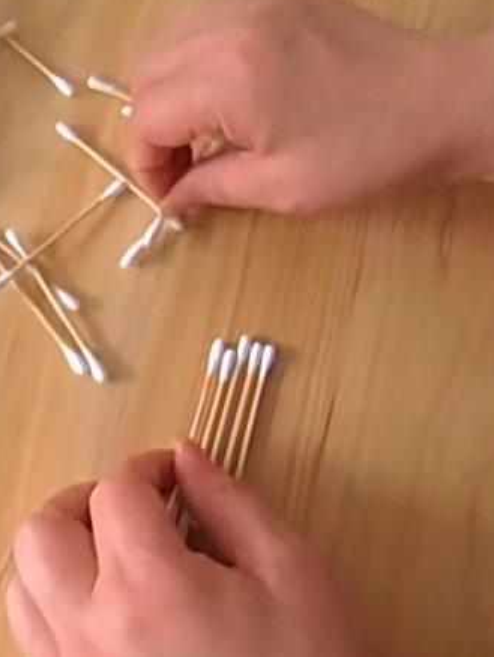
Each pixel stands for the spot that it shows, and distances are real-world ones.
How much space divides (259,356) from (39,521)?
10.4 centimetres

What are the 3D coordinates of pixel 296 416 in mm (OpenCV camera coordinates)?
(17, 31, 351)

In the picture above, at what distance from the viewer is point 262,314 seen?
14.26 inches

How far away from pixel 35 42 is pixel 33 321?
0.129m

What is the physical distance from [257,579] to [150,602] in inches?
1.25

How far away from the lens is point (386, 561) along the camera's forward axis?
34.6 centimetres

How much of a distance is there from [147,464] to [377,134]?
0.134 metres

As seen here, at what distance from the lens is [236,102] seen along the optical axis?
0.297 meters

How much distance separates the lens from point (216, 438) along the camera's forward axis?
34.6 cm

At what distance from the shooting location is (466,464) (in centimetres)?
35.4

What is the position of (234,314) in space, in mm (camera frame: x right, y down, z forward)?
(-5, -7, 360)

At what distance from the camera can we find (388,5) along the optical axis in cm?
40.4

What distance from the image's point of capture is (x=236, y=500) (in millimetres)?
302

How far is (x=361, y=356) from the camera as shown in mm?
360

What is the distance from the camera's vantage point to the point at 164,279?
1.187 feet

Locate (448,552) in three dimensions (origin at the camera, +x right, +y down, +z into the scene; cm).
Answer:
(6.8, 7.5, 34.8)
